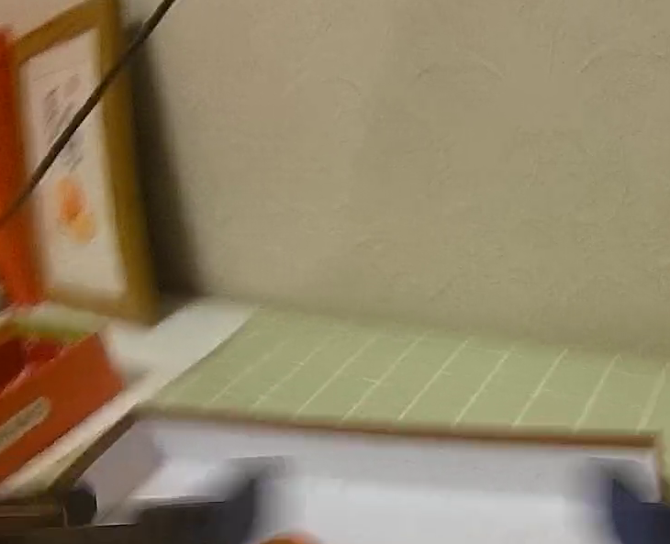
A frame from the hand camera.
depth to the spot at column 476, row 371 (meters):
0.47
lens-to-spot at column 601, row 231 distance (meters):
0.45
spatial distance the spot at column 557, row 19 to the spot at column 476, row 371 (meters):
0.25
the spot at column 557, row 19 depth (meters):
0.42
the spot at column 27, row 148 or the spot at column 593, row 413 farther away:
spot at column 27, row 148
